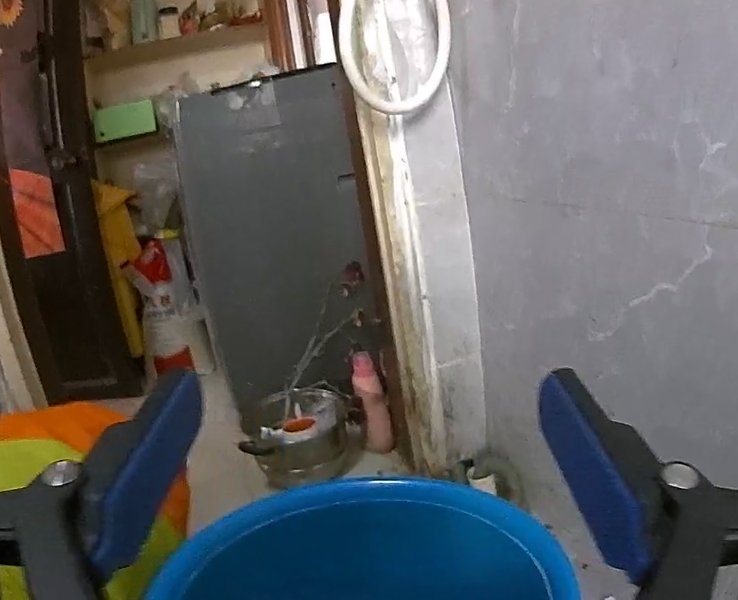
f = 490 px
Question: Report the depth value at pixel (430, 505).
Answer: 35.7 centimeters

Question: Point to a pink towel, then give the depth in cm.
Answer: I can't see the pink towel here.

